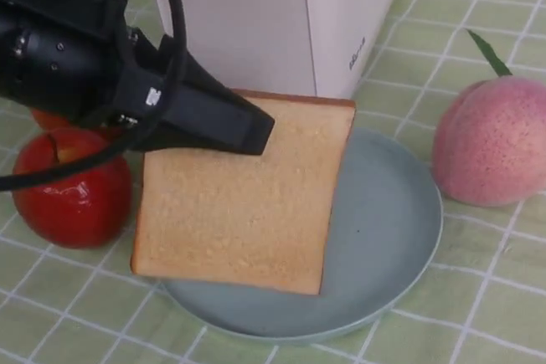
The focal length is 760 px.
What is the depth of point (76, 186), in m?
0.501
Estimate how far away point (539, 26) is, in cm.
59.4
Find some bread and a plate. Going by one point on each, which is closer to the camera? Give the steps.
Bread: pixel (234, 207), depth ≈ 39.8 cm
Plate: pixel (387, 213), depth ≈ 50.0 cm
Comparison: 39.8 < 50.0
Answer: bread
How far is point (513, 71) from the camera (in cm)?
56.9
